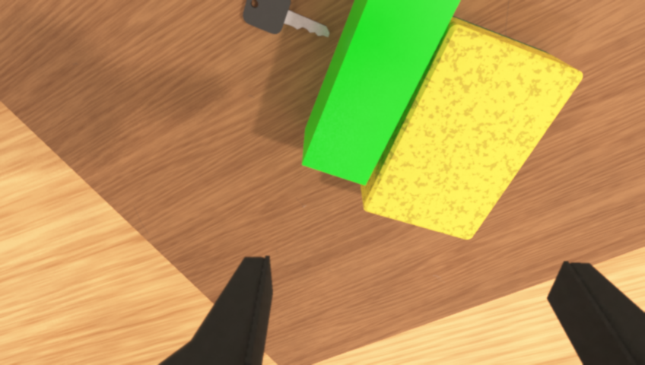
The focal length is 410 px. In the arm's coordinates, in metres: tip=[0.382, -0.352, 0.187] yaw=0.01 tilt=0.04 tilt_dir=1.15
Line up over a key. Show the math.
Key: at (278, 16)
Spot straight below the gripper: (369, 105)
Offset right in the picture ≈ -0.047 m
Offset up in the picture ≈ 0.033 m
Picture right, in the arm's axes = (cos(yaw), sin(yaw)) = (cos(0.01), sin(0.01)) = (1.000, 0.010)
Picture up, in the arm's axes = (-sin(yaw), cos(yaw)) = (-0.010, 1.000)
Move = offset right × picture right + offset up × picture up = -0.047 × (1.000, 0.010) + 0.033 × (-0.010, 1.000) = (-0.047, 0.033) m
Target = tip + move = (0.382, -0.352) + (-0.047, 0.033) = (0.335, -0.319) m
Distance to move = √((-0.047)² + 0.033²) = 0.057 m
Already lined up (within 0.02 m)? 0.057 ≥ 0.02, so no
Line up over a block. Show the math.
Block: at (371, 83)
Spot straight below the gripper: (369, 105)
Offset right in the picture ≈ 0.000 m
Offset up in the picture ≈ 0.011 m
Picture right, in the arm's axes = (cos(yaw), sin(yaw)) = (cos(0.01), sin(0.01)) = (1.000, 0.010)
Picture up, in the arm's axes = (-sin(yaw), cos(yaw)) = (-0.010, 1.000)
Move = offset right × picture right + offset up × picture up = 0.000 × (1.000, 0.010) + 0.011 × (-0.010, 1.000) = (0.000, 0.011) m
Target = tip + move = (0.382, -0.352) + (0.000, 0.011) = (0.382, -0.341) m
Distance to move = √(0.000² + 0.011²) = 0.011 m
Already lined up (within 0.02 m)? 0.011 < 0.02, so yes
